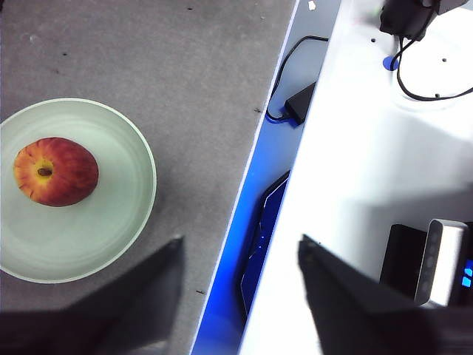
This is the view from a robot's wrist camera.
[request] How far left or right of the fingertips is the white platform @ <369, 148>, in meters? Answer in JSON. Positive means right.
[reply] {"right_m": 0.151}
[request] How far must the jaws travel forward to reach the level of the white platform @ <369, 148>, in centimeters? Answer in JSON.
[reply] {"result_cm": 26.9}
